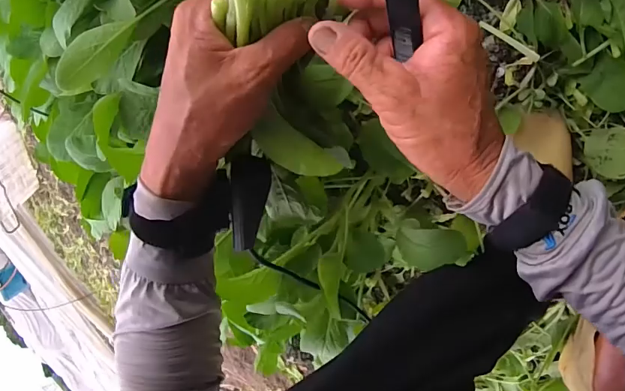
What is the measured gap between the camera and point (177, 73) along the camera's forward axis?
0.257 meters

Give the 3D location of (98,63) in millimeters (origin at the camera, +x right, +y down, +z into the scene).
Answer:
(-223, -122, 416)

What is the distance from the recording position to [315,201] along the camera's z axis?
391mm

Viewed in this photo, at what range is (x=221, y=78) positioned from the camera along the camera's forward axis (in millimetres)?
251

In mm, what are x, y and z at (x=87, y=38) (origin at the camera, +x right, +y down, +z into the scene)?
(-234, -142, 400)

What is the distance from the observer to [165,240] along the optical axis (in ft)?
0.937

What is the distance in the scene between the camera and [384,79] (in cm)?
24.4

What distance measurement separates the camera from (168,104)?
26.2 centimetres

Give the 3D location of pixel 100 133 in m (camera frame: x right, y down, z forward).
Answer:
(-0.233, -0.059, 0.455)

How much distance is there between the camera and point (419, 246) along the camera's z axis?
1.342 ft

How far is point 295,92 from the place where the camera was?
1.106ft

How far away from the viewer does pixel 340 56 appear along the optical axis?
24.9 centimetres
